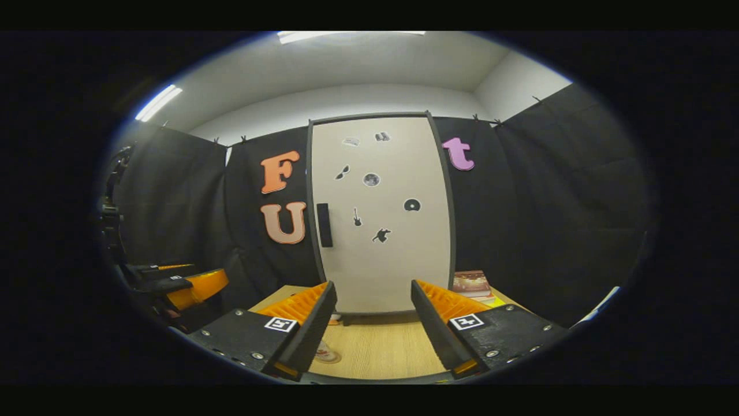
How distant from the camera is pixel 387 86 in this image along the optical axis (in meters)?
1.196

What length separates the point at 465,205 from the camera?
2.559 ft

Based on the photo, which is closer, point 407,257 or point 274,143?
point 407,257

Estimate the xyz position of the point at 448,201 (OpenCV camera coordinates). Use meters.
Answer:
(0.144, -0.024, 0.317)

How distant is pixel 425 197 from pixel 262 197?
2.181 feet

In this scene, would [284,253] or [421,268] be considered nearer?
[421,268]

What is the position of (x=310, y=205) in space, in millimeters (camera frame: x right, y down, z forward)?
(-108, -14, 322)

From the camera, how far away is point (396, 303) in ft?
1.051

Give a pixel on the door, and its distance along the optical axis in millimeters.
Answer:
(392, 253), 322 millimeters

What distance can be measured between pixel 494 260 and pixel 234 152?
1.405 meters

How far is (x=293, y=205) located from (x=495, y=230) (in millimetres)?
970

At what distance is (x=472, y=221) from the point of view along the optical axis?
77.7 cm

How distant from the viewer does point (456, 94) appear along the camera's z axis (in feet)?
4.566

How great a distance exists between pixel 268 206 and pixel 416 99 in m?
1.456

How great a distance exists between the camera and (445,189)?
318 millimetres

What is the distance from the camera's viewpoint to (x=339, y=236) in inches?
12.74

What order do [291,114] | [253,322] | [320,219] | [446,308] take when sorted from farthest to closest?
[291,114], [320,219], [446,308], [253,322]

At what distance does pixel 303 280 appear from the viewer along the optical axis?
72.3 centimetres

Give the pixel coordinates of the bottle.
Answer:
(327, 351)
